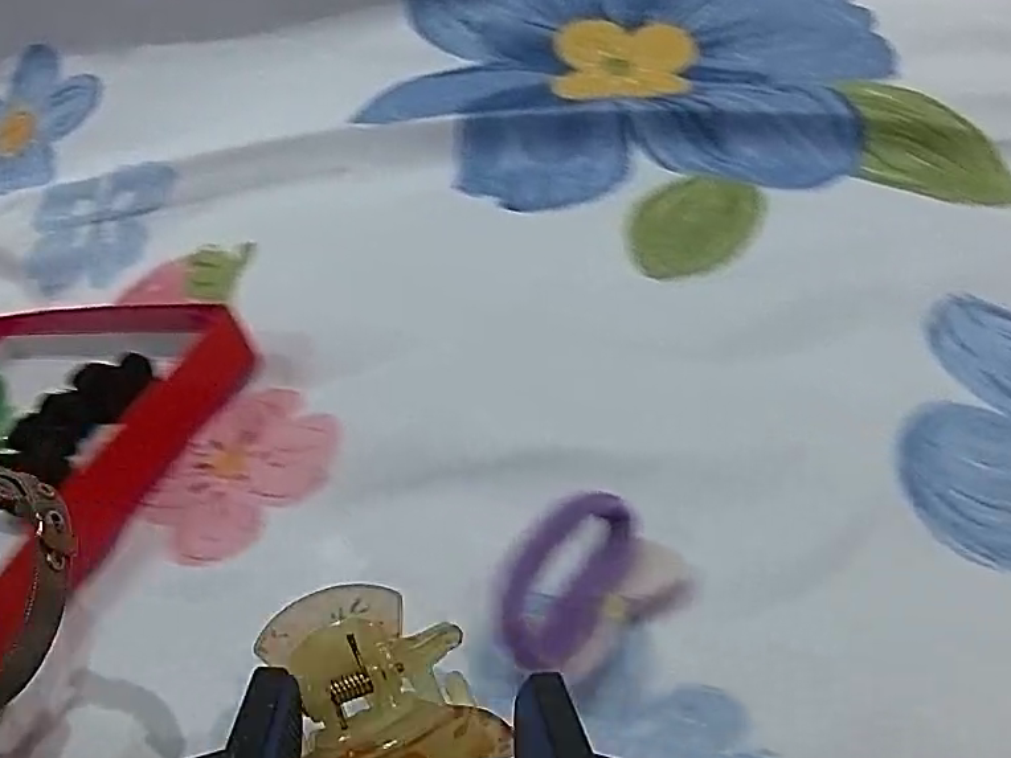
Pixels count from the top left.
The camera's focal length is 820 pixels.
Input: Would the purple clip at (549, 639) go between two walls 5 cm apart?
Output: Yes.
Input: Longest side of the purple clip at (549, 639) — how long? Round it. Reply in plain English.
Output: I'd guess 5 cm.
